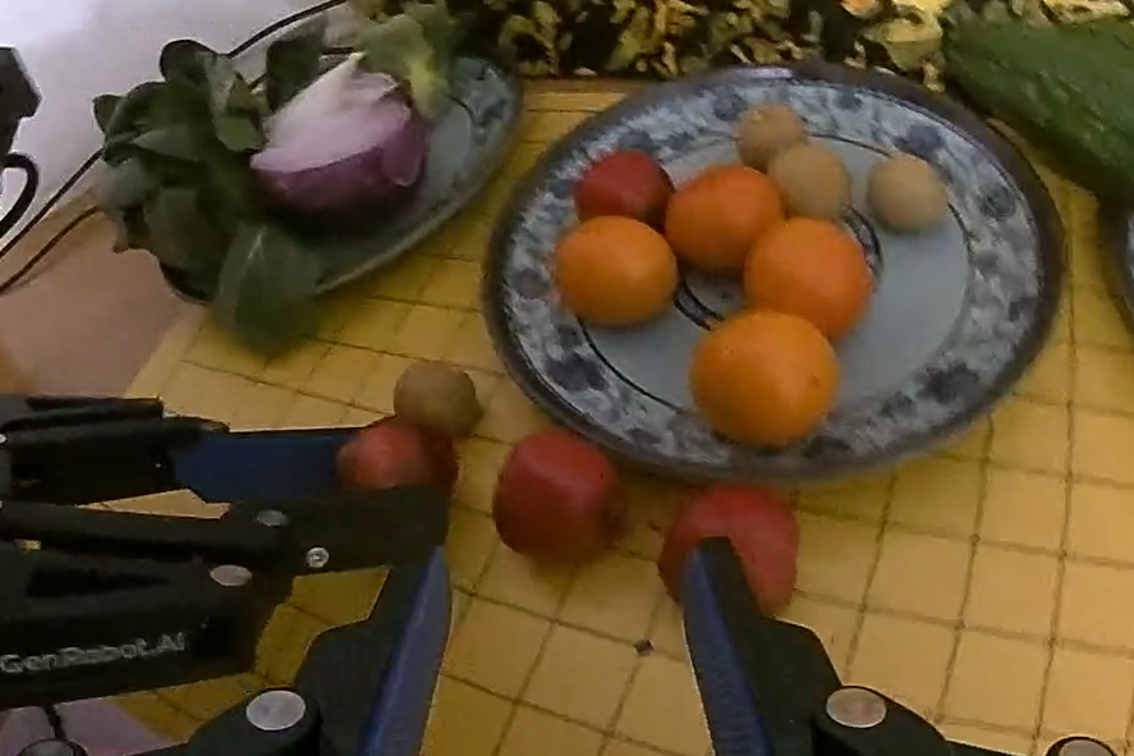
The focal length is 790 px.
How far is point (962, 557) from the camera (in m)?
0.167
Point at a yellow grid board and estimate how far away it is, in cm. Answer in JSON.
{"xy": [1089, 563], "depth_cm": 15.4}
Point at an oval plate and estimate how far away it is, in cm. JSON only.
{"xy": [962, 310], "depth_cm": 20.2}
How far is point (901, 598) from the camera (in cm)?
16.5
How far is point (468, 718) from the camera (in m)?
0.174
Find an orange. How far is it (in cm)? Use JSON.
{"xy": [762, 379], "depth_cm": 17.4}
